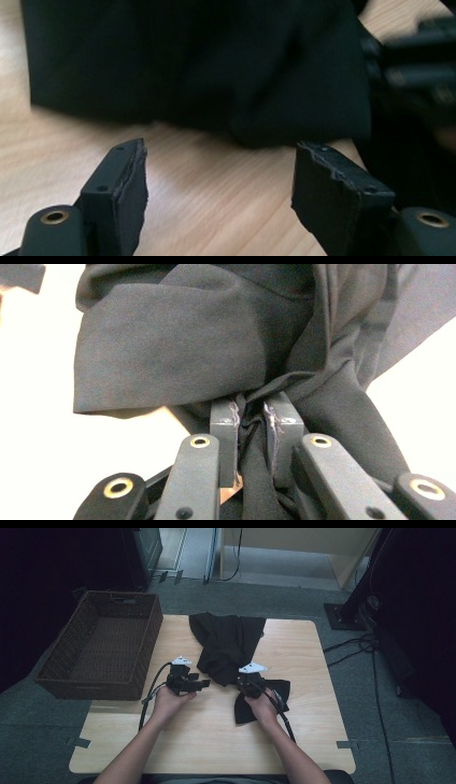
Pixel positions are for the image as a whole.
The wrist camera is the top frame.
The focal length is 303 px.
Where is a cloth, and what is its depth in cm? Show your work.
Location: (195, 63)
Opposite edges: (29, 69), (365, 69)
Size in the image = 365 - 29 = 336 px
Actual size ≈ 15.8 cm
Depth = focal length * actual size / size in the image = 303 * 15.8 / 336 = 14.2 cm
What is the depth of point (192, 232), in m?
0.13
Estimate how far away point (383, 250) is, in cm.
6.8
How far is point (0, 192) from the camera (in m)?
0.11
